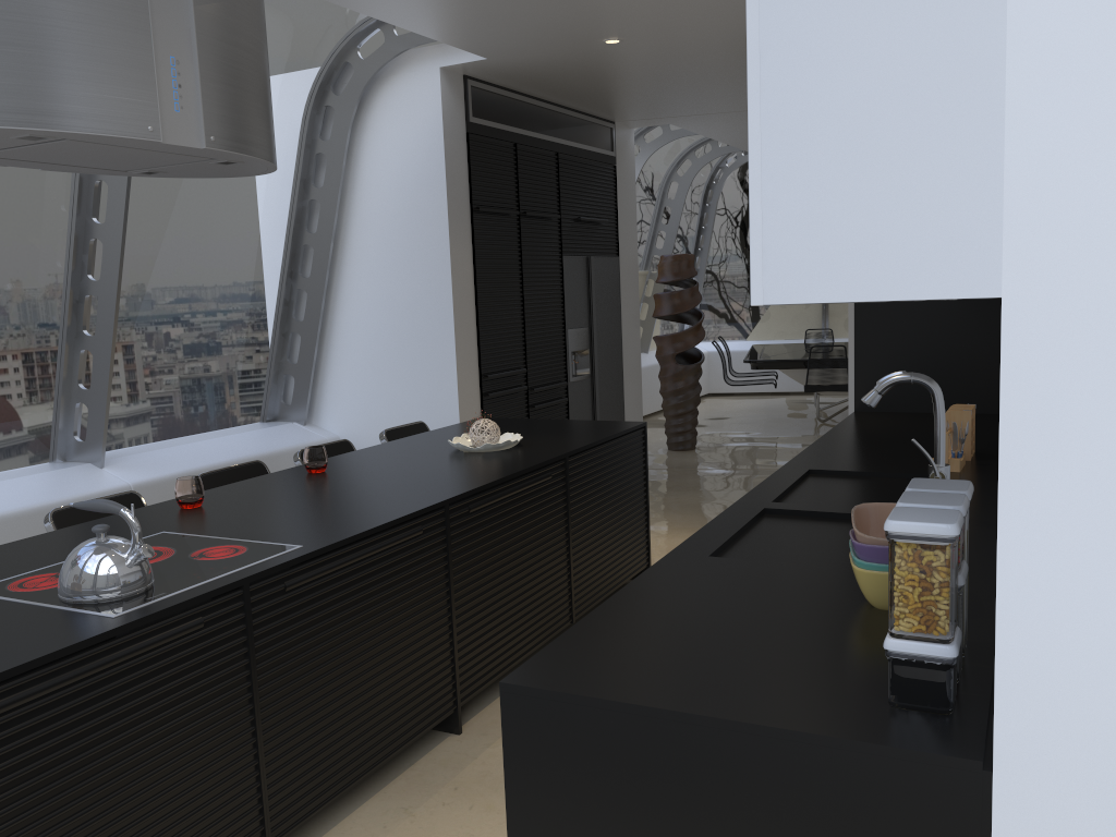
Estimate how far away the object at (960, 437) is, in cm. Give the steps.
Edges: (964, 403), (964, 461)
Actual size ≈ 22.0 cm
Size in the image = 461 - 403 = 58 px
Focal length ≈ 970 px
Distance = focal length × actual size / size in the image = 970 × 22.0 / 58 = 367.9 cm
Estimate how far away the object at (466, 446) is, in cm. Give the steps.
Edges: (449, 441), (521, 439)
Actual size ≈ 32.9 cm
Size in the image = √((521 - 449)² + (441 - 439)²) = 72 px
Distance = focal length × actual size / size in the image = 970 × 32.9 / 72 = 443.2 cm
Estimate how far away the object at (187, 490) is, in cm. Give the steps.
Edges: (189, 475), (189, 509)
Actual size ≈ 11.7 cm
Size in the image = 509 - 475 = 34 px
Distance = focal length × actual size / size in the image = 970 × 11.7 / 34 = 333.8 cm
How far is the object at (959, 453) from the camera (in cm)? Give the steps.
Edges: (965, 431), (935, 463)
Actual size ≈ 16.1 cm
Size in the image = √((965 - 935)² + (463 - 431)²) = 44 px
Distance = focal length × actual size / size in the image = 970 × 16.1 / 44 = 354.9 cm
